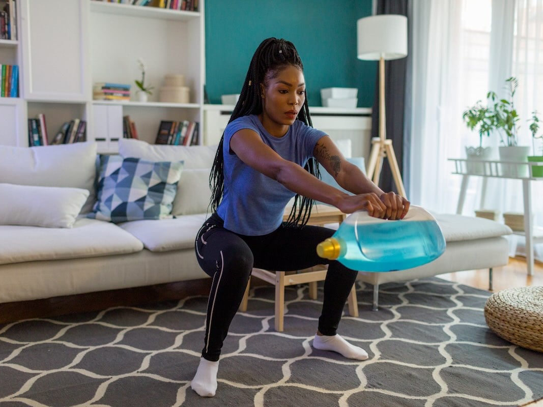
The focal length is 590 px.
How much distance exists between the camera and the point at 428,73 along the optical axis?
472 centimetres

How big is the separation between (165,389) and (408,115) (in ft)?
11.8

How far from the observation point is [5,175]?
9.94 ft

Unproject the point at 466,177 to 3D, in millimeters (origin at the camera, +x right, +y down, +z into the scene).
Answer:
(1375, -181, 4183)

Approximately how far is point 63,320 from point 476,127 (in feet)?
10.4

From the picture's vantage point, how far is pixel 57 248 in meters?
2.53

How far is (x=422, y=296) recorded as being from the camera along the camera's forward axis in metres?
3.11

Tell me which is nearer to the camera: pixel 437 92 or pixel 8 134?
pixel 8 134

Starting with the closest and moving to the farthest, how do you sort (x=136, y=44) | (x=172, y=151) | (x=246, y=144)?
(x=246, y=144)
(x=172, y=151)
(x=136, y=44)

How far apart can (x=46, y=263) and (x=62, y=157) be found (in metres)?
0.85

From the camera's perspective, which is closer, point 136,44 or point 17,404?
point 17,404

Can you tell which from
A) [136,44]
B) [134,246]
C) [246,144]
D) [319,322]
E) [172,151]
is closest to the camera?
[246,144]

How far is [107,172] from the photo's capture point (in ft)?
10.7

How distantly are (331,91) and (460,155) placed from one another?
1194 mm

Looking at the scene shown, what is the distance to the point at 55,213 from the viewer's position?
286cm

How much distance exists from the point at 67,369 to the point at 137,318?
0.61 m

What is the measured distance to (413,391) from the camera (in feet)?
6.36

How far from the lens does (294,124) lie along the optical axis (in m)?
2.02

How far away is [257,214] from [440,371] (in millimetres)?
867

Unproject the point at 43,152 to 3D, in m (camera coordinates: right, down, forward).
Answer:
(-1.22, -0.27, 3.20)

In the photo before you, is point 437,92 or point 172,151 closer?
point 172,151

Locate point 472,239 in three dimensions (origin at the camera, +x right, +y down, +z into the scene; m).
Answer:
(1.05, 0.19, 3.11)

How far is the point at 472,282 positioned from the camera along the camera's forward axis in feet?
11.3
